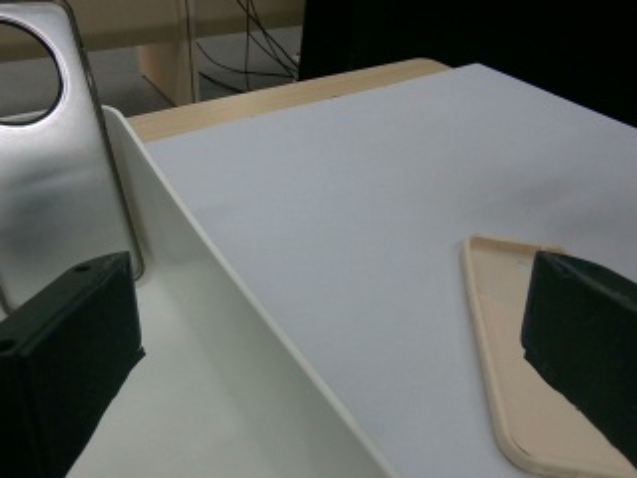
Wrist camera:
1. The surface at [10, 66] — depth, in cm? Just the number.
205.1
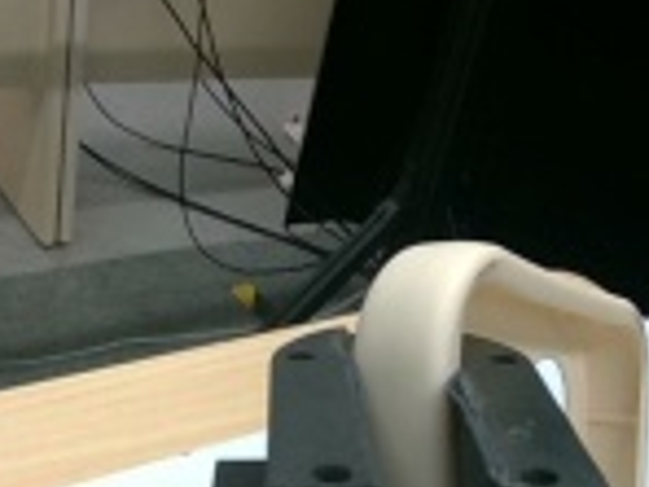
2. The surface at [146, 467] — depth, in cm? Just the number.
43.4
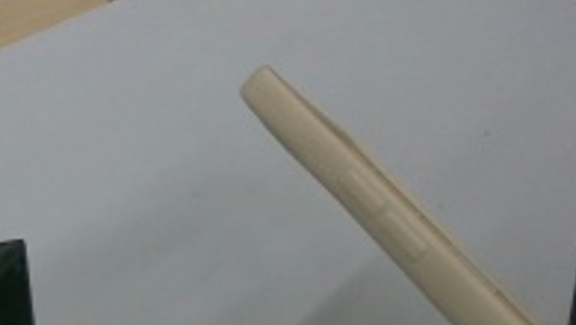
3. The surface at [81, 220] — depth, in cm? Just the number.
30.3
